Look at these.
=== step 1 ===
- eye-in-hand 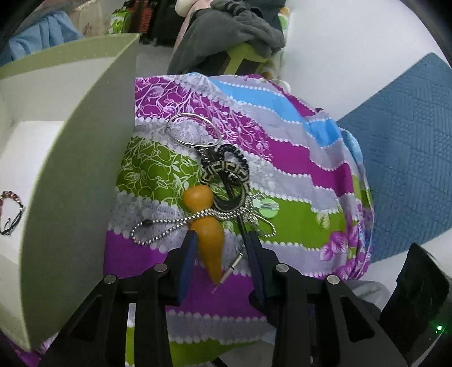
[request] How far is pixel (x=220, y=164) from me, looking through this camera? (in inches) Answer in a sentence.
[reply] The estimated depth of pixel (x=220, y=164) from the camera is 6.4 inches.
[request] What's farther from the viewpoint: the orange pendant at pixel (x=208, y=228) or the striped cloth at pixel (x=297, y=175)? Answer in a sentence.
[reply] Of the orange pendant at pixel (x=208, y=228) and the striped cloth at pixel (x=297, y=175), the more distant from the viewpoint is the striped cloth.
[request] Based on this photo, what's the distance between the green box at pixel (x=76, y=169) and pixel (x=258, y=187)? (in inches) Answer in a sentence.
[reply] A string stretched from the green box at pixel (x=76, y=169) to pixel (x=258, y=187) would measure 7.6 inches.
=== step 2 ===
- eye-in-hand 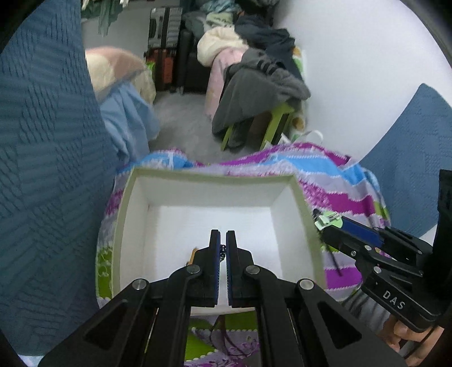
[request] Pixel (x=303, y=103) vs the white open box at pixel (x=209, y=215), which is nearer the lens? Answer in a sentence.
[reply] Out of pixel (x=303, y=103) and the white open box at pixel (x=209, y=215), closest to the camera is the white open box at pixel (x=209, y=215).
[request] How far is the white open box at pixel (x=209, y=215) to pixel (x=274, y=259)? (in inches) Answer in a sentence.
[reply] The straight-line distance between the white open box at pixel (x=209, y=215) and pixel (x=274, y=259) is 5.7 inches.
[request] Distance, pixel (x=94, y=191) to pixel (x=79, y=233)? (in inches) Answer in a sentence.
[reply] distance from pixel (x=94, y=191) to pixel (x=79, y=233) is roughly 2.9 inches
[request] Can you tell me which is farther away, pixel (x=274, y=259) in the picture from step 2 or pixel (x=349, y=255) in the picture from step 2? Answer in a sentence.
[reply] Depth comparison of pixel (x=274, y=259) in the picture from step 2 and pixel (x=349, y=255) in the picture from step 2: the farther is pixel (x=274, y=259) in the picture from step 2.
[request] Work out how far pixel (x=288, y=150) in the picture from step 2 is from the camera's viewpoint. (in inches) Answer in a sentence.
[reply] The range from the camera to pixel (x=288, y=150) in the picture from step 2 is 18.9 inches.
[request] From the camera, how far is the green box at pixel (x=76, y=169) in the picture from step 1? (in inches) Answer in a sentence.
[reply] Measured from the camera, the green box at pixel (x=76, y=169) in the picture from step 1 is 2.3 inches away.
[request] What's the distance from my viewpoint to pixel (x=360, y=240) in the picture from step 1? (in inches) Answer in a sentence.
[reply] Judging by eye, pixel (x=360, y=240) in the picture from step 1 is 9.6 inches from the camera.
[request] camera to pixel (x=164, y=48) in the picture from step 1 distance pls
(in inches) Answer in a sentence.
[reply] Along the camera's viewing axis, pixel (x=164, y=48) in the picture from step 1 is 40.7 inches out.
